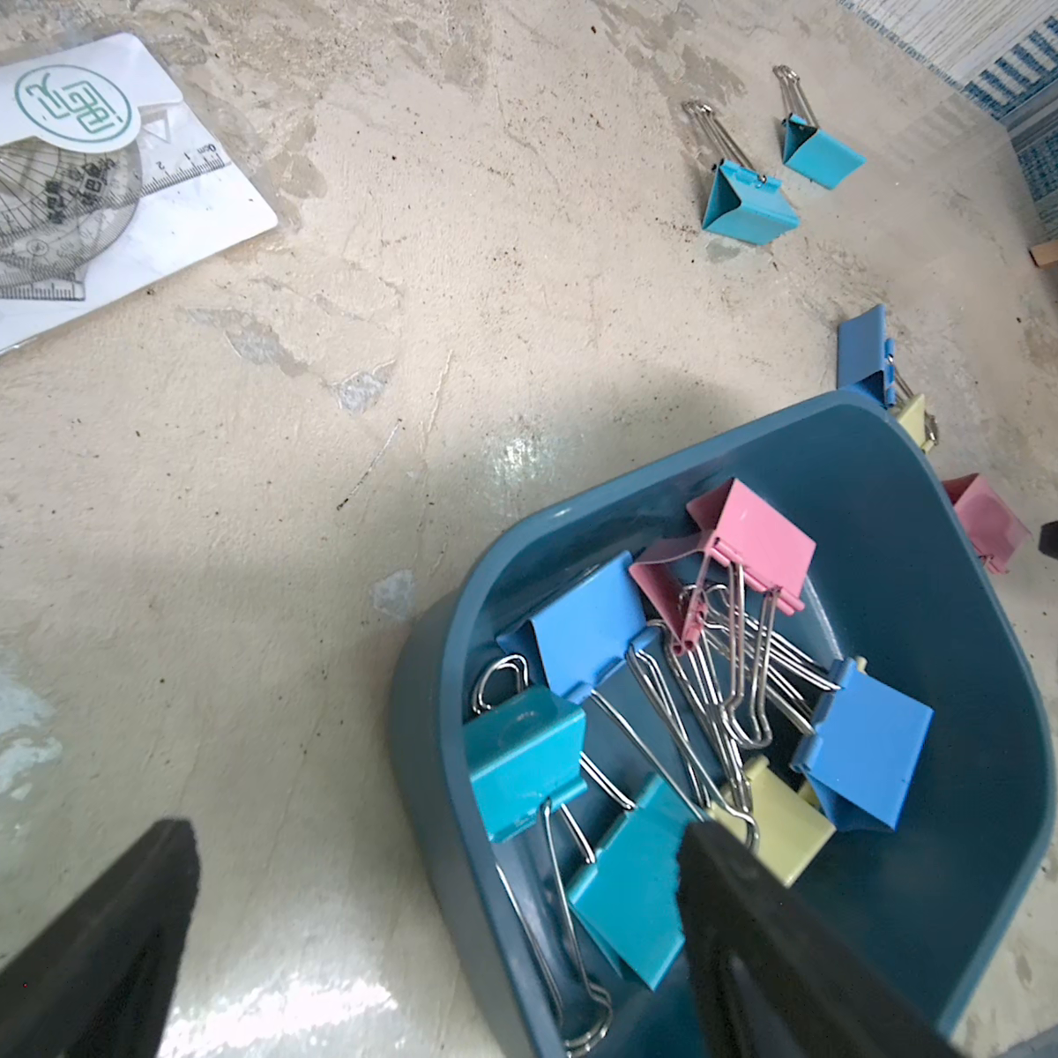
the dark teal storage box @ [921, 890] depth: 19.7cm
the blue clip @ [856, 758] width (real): 3.7cm
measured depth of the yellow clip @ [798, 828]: 21.2cm
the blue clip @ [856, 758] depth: 21.2cm
